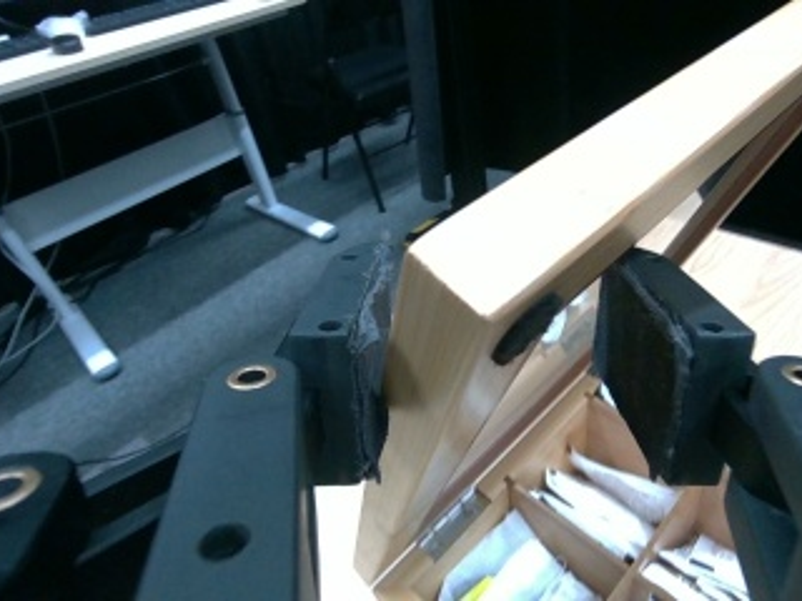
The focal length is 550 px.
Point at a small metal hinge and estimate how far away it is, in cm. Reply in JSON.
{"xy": [437, 539], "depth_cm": 25.0}
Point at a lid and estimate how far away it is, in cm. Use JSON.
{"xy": [527, 246], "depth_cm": 7.2}
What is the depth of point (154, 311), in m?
1.690
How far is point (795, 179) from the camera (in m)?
0.653
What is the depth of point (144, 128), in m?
1.795
